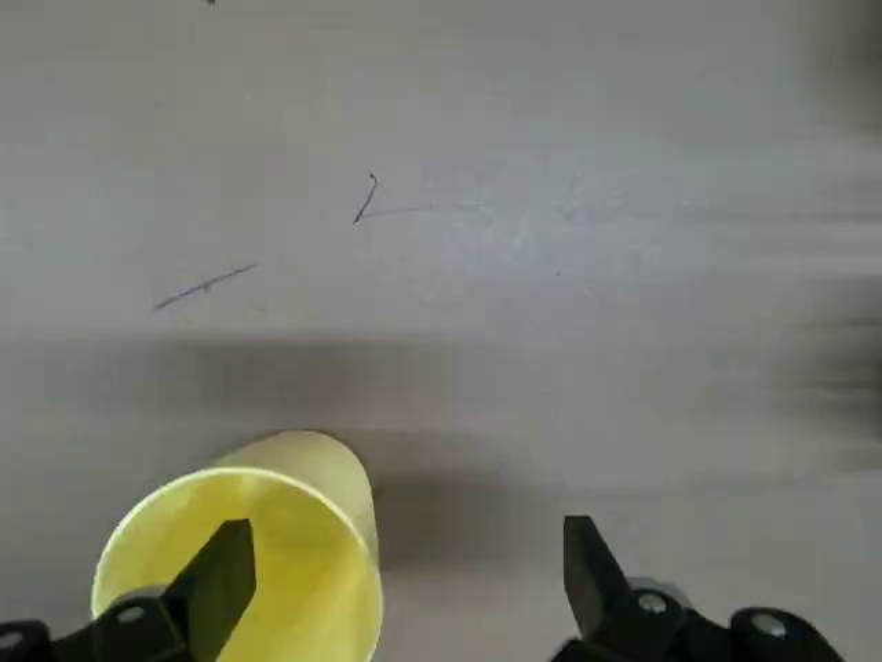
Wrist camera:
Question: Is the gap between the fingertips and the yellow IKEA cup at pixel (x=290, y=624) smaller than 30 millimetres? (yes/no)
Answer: no

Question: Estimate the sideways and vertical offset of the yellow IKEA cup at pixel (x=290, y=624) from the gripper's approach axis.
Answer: left by 42 millimetres, down by 44 millimetres

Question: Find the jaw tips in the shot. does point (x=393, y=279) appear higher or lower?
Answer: higher

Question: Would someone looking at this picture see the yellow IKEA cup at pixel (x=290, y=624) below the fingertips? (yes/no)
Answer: yes

